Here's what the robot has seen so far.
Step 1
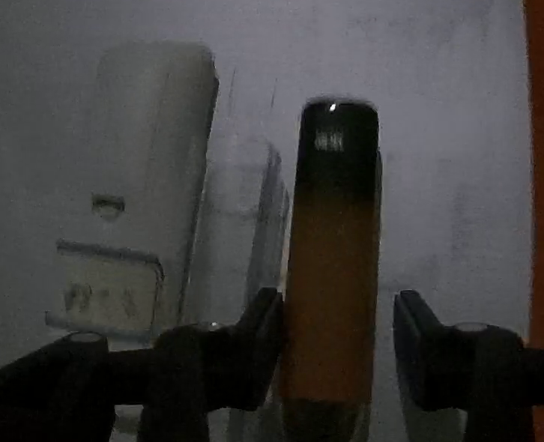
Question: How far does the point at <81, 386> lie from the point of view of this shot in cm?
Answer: 8.3cm

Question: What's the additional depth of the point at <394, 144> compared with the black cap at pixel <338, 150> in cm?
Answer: 5.5cm

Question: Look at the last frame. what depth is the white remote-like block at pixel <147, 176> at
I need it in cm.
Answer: 17.5cm

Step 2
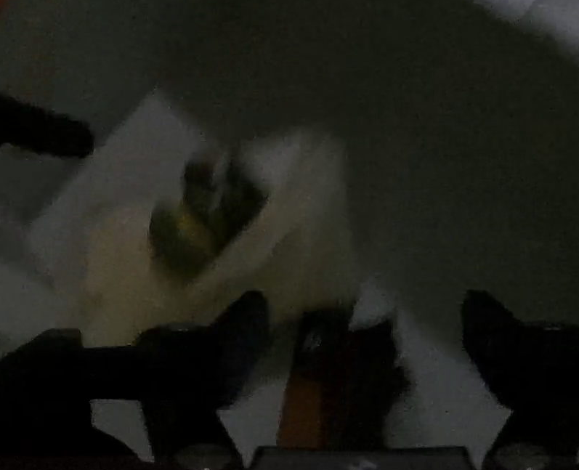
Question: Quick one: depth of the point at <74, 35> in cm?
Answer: 29.1cm

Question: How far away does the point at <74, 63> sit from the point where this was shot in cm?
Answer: 30.4cm

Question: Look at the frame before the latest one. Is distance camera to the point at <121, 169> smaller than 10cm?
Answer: Nope

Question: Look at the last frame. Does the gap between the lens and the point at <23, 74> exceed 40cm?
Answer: Nope

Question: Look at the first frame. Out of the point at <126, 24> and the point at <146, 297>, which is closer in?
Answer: The point at <146, 297>

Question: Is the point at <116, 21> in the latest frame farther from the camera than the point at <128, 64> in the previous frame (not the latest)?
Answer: Yep

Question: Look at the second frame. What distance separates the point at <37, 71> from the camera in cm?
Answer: 29.0cm

